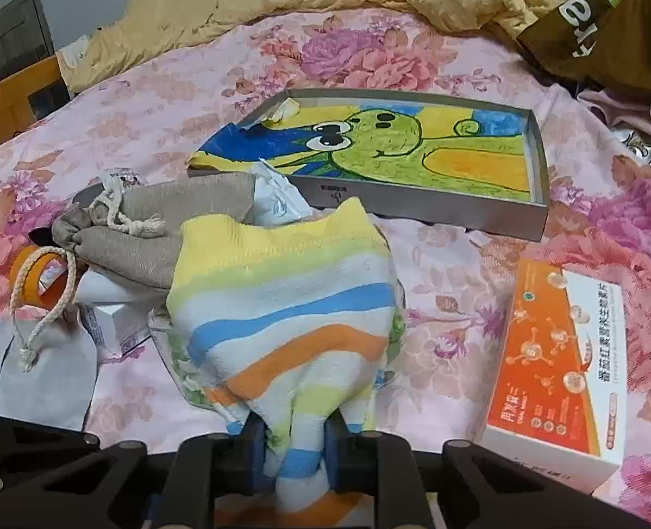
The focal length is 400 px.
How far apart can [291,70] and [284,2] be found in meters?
0.185

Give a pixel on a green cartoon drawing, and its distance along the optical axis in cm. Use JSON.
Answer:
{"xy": [396, 150], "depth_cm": 44.5}

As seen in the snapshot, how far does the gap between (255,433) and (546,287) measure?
19.6 centimetres

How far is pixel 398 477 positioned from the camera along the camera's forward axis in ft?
0.238

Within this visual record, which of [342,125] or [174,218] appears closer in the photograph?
[174,218]

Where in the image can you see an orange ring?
(37,275)

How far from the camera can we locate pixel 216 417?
22.5cm

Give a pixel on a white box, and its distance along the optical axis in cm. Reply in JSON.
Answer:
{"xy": [114, 324], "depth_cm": 23.8}

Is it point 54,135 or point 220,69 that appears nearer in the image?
point 54,135

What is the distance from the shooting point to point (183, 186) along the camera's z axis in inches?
10.25

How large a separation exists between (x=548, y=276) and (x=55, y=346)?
0.332 metres

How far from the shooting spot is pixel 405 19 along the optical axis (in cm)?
61.2

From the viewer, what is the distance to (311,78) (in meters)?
0.600

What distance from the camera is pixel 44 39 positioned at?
1160mm

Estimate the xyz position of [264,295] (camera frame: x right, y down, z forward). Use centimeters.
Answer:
(-2.0, 1.0, 13.3)

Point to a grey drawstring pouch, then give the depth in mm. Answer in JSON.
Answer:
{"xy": [158, 237], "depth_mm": 237}

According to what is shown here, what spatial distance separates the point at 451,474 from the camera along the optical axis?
78mm

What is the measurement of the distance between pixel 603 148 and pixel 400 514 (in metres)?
0.458

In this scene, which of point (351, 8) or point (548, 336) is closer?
point (548, 336)

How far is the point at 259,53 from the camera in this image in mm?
611

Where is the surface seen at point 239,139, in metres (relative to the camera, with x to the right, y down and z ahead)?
(-0.102, -0.156, 0.476)
